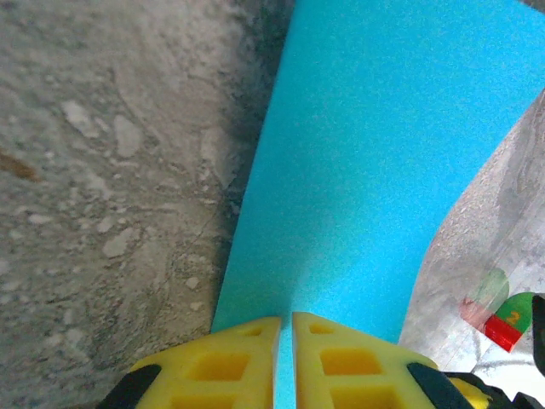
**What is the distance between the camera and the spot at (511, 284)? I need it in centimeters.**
35.1 cm, roughly.

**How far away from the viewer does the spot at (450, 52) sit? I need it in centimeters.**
Depth: 7.6 cm.

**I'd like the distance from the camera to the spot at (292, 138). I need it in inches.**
Roughly 2.4 in.

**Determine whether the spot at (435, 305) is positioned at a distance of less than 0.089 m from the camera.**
No.

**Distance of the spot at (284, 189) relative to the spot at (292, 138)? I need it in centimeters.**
Somewhere around 1.1 cm.

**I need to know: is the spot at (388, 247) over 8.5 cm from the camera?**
Yes.

